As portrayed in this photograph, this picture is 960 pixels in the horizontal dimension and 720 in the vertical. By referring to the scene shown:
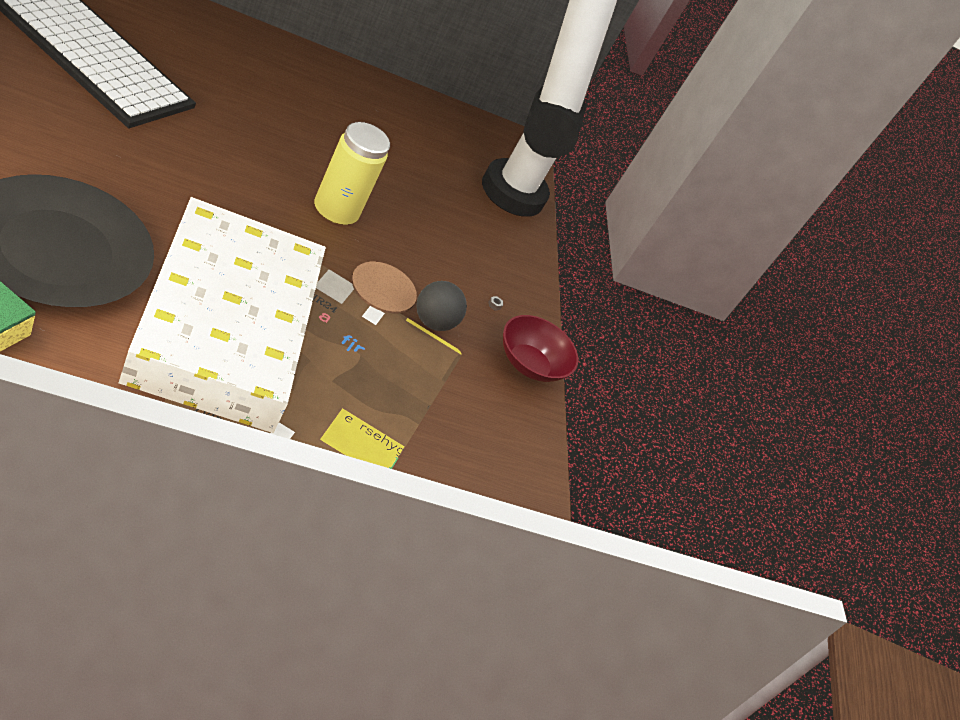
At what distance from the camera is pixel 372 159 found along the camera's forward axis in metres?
1.571

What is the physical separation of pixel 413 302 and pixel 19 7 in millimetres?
742

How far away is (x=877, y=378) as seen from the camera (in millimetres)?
3409

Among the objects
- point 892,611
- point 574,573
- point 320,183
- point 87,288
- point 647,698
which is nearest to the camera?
point 574,573

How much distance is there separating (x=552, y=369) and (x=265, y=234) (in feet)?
1.514

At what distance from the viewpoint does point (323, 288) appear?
1.546m

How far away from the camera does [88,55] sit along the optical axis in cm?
164.1

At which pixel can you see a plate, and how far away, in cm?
(69, 242), 139.8 cm

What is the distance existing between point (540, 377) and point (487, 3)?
727 millimetres

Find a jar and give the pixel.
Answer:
[352,173]

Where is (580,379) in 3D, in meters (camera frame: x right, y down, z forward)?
(0.256, 0.050, 2.801)

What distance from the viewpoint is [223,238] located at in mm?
1439

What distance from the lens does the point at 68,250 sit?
1.388m

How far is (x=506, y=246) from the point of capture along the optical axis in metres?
1.796

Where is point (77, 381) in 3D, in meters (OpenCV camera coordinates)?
(-0.270, 0.014, 0.737)

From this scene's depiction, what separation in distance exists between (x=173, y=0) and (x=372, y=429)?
0.912 m

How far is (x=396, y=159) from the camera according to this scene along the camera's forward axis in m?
1.827

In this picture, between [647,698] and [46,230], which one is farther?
[46,230]

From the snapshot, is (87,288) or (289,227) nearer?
(87,288)
